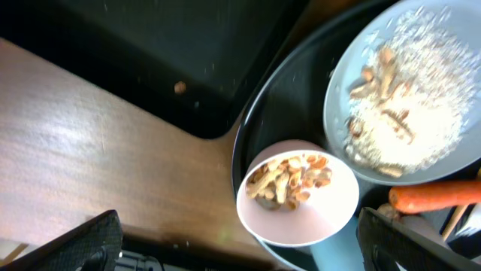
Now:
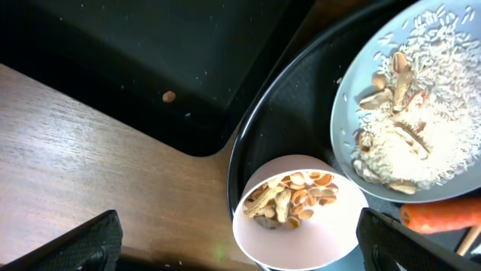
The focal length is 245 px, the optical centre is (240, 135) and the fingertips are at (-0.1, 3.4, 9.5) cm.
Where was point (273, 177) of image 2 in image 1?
[273, 160]
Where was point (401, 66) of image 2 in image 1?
[387, 59]
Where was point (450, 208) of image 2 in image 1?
[433, 189]
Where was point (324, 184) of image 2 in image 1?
[319, 168]
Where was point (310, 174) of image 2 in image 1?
[307, 158]
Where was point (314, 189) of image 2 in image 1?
[310, 172]
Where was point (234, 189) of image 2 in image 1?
[237, 174]
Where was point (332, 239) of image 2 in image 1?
[328, 218]
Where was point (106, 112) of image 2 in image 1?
[124, 99]
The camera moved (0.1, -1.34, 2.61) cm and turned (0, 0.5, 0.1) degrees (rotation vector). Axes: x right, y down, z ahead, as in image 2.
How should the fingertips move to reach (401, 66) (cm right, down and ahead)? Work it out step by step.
Match in image 1: (387, 59)
Lens distortion: small
Without the rotation = (387, 59) rotated by (0, -0.5, -0.1) degrees = (384, 59)
Disparity in x = 384 - 401 = -17 px
Pixels from centre = 384 - 240 = 144 px
Depth = (focal length * move right - pixels from centre * move ahead) / disparity = (245 * 0.1 - 144 * 2.61) / (-17) = (24.5 - 375.84) / (-17) = -351.34 / (-17) = 20.7 cm
Right of the camera: about 13.8 cm
Down from the camera: about -5.9 cm
Offset = (right, down, depth) - fingertips = (13.8, -5.9, 20.7) - (-0.1, 3.4, 9.5) = (13.9, -9.3, 11.2) cm
Between the fingers? no
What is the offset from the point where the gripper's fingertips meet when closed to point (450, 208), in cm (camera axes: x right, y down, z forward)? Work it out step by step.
Match in image 1: (433, 189)
Lens distortion: small
Without the rotation = (433, 189) rotated by (0, -0.5, -0.1) degrees = (430, 188)
Disparity in x = 430 - 450 = -20 px
Pixels from centre = 430 - 240 = 190 px
Depth = (focal length * move right - pixels from centre * move ahead) / disparity = (245 * 0.1 - 190 * 2.61) / (-20) = (24.5 - 495.9) / (-20) = -471.4 / (-20) = 23.6 cm
Right of the camera: about 20.6 cm
Down from the camera: about 7.1 cm
Offset = (right, down, depth) - fingertips = (20.6, 7.1, 23.6) - (-0.1, 3.4, 9.5) = (20.7, 3.7, 14.1) cm
Between the fingers? no
